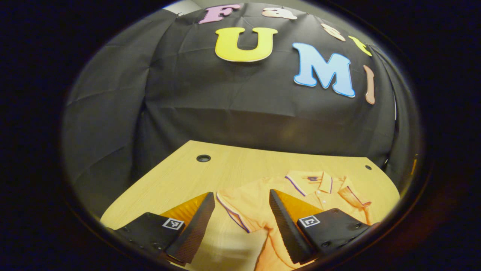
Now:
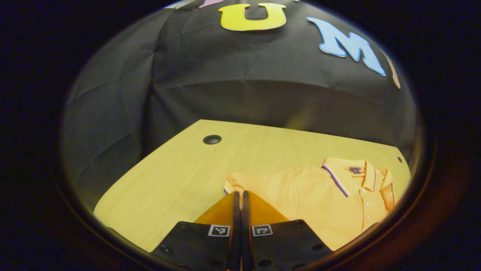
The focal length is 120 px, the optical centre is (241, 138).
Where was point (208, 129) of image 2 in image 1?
[198, 149]
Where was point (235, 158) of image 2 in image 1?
[223, 172]
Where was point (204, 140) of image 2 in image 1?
[197, 159]
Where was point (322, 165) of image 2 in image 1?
[285, 175]
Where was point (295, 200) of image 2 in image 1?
[265, 197]
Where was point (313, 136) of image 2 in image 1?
[281, 155]
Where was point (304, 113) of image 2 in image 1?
[274, 136]
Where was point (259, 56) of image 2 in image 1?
[242, 89]
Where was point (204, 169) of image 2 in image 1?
[203, 180]
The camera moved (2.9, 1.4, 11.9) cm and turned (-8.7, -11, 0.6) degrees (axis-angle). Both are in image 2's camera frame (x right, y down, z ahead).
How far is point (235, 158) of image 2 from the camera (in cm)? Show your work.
In image 1: (223, 172)
Lens distortion: too large to triangulate
Depth by eye: about 26.2 cm
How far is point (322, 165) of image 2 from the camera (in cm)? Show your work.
In image 1: (285, 175)
Lens distortion: too large to triangulate
Depth by eye: about 23.0 cm
